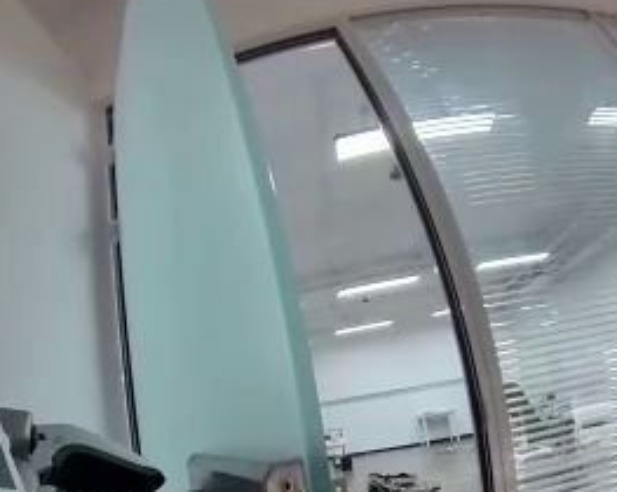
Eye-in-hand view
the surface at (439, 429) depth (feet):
16.5
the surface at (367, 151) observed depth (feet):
9.5
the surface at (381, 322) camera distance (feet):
19.1
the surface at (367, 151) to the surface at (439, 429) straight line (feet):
14.1
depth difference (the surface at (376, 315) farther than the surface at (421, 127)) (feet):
15.6
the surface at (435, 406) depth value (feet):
17.1
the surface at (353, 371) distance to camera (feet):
18.0
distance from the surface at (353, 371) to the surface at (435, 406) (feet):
4.6
